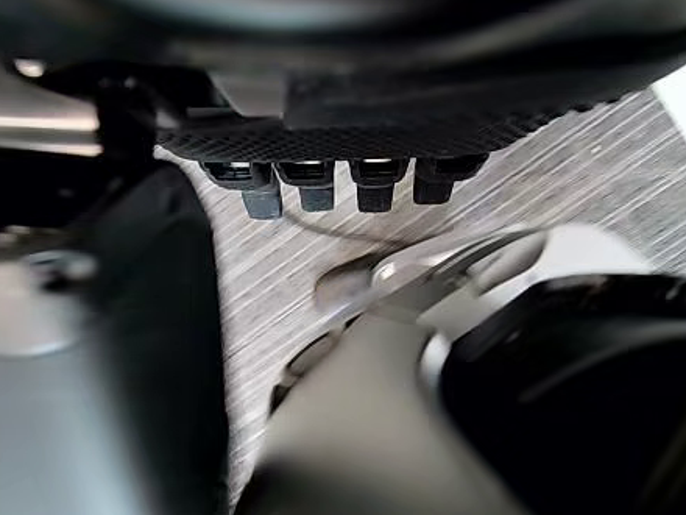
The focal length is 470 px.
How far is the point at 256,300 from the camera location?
0.614 metres

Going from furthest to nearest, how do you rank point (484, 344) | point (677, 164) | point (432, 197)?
point (677, 164)
point (432, 197)
point (484, 344)

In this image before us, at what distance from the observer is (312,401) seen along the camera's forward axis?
0.095 meters

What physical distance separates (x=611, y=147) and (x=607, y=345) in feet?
1.917

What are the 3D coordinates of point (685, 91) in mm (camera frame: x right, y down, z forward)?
(334, -161, 481)

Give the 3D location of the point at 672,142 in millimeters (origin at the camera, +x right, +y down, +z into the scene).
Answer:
(347, -120, 517)

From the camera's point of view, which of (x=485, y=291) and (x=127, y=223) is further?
(x=485, y=291)

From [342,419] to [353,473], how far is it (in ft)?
0.041

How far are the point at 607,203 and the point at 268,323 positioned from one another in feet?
1.465

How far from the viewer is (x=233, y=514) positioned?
0.258 feet

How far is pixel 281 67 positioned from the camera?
52mm

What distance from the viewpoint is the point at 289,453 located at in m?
0.086

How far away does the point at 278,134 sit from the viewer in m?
0.074

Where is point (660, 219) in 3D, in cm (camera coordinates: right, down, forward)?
(36.9, -4.3, 56.4)

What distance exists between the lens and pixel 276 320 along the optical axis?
612 millimetres

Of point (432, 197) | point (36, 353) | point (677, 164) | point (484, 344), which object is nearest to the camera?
point (36, 353)

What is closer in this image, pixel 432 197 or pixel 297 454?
pixel 297 454

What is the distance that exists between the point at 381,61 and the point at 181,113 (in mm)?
29

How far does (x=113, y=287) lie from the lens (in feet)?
0.150

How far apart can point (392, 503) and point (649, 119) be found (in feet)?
1.906

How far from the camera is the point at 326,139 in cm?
7.8

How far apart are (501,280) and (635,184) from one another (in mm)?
452
